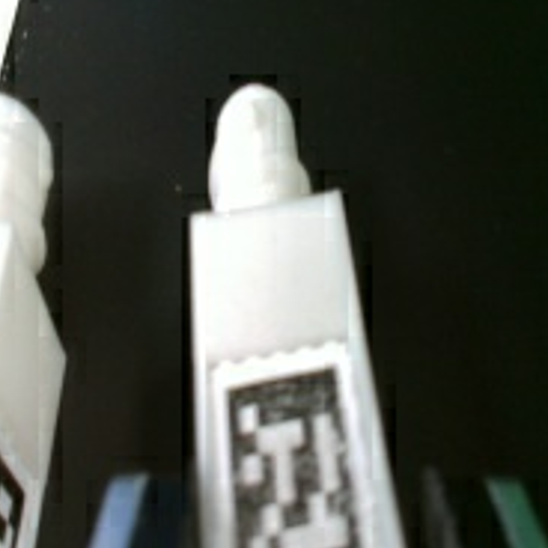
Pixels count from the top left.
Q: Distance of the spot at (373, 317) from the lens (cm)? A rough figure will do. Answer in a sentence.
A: Seen from the camera, the spot at (373, 317) lies at a depth of 12 cm.
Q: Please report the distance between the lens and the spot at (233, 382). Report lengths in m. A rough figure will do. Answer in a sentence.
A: Relative to the camera, the spot at (233, 382) sits at a depth of 0.08 m.
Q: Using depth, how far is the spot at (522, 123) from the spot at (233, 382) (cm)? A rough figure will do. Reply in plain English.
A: Straight-line distance, the spot at (522, 123) to the spot at (233, 382): 11 cm.
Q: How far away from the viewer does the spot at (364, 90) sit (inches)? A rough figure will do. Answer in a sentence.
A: In camera coordinates, the spot at (364, 90) has a depth of 6 in.
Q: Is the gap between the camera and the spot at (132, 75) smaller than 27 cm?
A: Yes
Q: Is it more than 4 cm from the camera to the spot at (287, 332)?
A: Yes
